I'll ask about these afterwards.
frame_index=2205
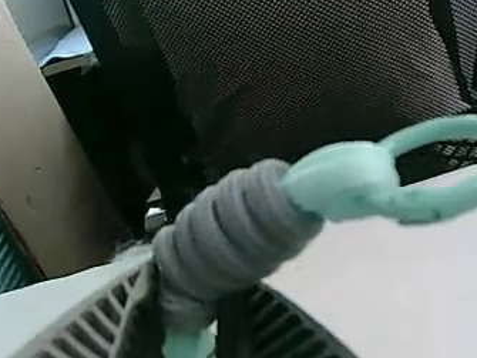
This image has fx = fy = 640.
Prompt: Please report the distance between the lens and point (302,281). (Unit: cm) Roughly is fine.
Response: about 39 centimetres

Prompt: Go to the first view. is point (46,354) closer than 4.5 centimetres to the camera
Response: no

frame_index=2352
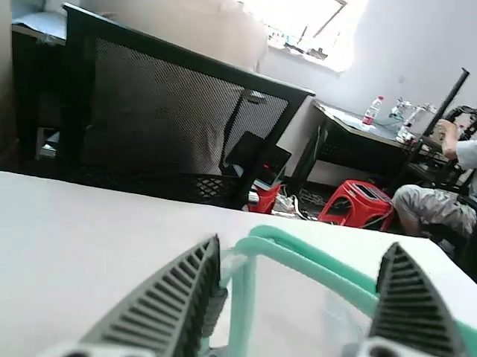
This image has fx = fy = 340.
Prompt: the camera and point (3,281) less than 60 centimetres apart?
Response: yes

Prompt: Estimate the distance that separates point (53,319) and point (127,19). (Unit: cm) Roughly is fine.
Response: about 66 centimetres

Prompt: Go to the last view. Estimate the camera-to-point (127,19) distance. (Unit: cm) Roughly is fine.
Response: about 75 centimetres

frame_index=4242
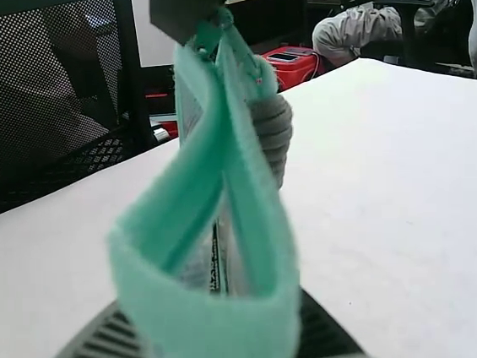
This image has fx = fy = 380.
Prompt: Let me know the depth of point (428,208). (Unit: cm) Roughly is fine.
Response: about 37 centimetres

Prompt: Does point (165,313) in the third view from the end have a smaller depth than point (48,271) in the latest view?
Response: yes

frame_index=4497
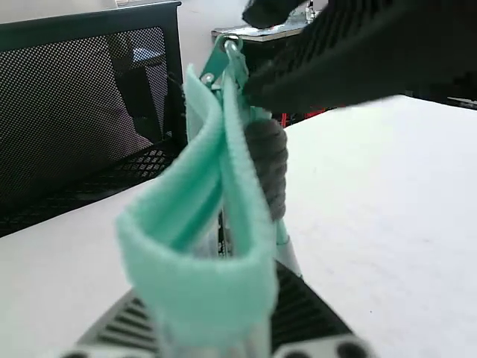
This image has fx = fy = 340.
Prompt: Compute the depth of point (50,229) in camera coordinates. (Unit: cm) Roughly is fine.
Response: about 41 centimetres

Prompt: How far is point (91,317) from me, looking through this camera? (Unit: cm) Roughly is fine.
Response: about 28 centimetres

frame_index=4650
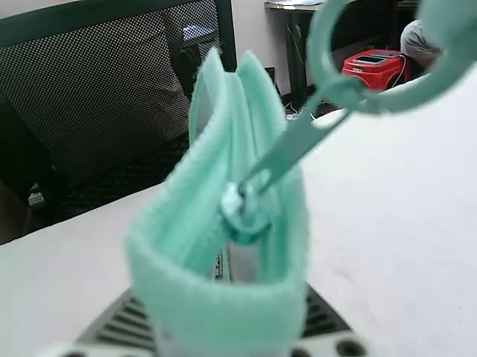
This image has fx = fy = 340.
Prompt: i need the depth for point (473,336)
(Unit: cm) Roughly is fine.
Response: about 20 centimetres

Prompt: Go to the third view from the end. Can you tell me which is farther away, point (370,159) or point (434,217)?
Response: point (370,159)

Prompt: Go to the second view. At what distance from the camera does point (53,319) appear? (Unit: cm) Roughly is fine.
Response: about 31 centimetres

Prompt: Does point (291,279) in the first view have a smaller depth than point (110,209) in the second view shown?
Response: yes

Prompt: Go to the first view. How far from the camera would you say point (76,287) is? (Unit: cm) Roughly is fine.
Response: about 48 centimetres

